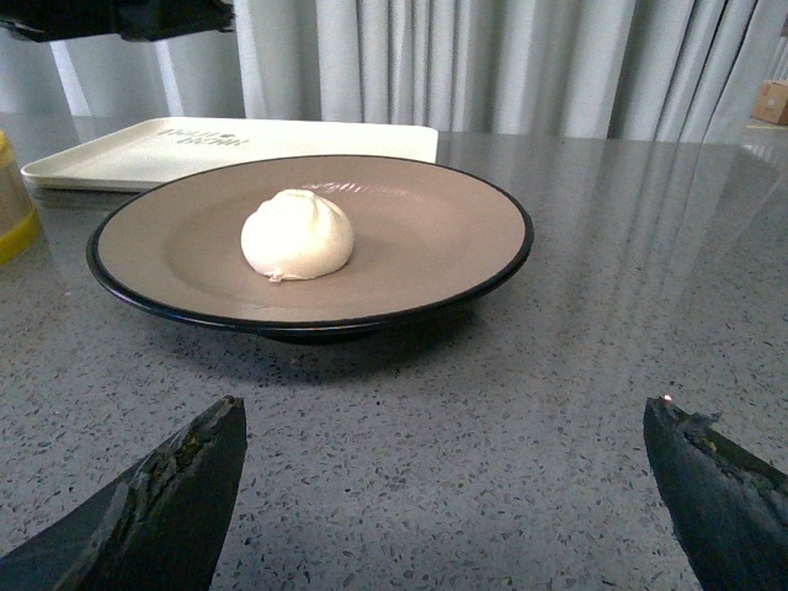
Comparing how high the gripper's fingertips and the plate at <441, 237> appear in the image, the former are lower.
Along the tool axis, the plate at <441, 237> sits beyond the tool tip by 7 in.
